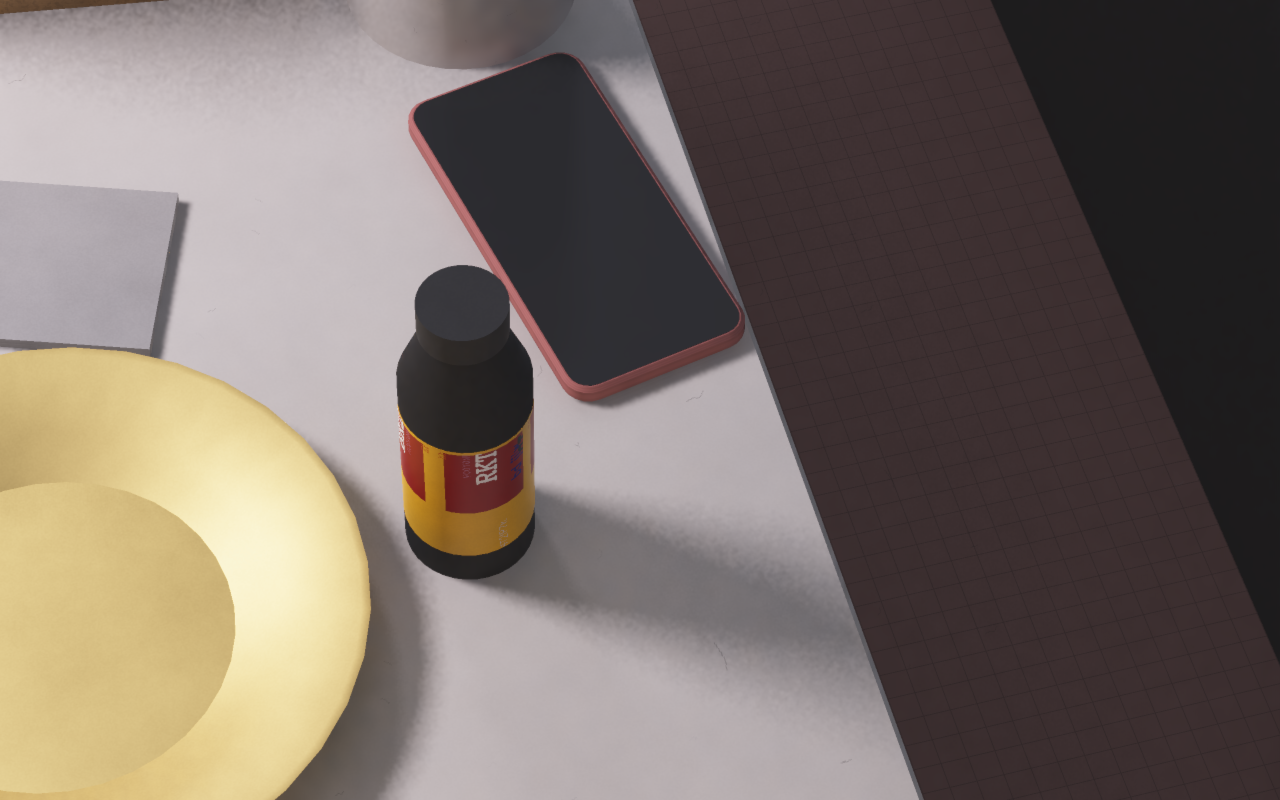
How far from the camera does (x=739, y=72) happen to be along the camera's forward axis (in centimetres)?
223.4

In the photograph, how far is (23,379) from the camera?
1.328 metres

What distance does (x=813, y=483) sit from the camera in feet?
6.785

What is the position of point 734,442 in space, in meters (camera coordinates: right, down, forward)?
(0.033, 0.015, 1.338)

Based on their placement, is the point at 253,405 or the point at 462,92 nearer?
the point at 253,405

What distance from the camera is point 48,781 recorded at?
125.1 centimetres

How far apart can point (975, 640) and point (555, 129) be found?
67.7 cm

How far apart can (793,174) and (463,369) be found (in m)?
0.990

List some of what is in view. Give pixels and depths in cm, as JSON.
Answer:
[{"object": "bottle", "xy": [466, 428], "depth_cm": 123.2}]

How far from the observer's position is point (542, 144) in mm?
1403

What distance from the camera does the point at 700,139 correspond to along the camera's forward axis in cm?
220.5

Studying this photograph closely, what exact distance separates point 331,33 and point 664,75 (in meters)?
0.801

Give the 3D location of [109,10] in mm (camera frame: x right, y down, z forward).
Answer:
(-199, -146, 1448)

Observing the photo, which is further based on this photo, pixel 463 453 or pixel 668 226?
pixel 668 226

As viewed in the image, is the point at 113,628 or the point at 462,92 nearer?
the point at 113,628

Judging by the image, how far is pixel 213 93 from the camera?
4.677ft

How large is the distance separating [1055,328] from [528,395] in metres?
0.929

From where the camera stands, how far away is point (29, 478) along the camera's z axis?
1.319 metres
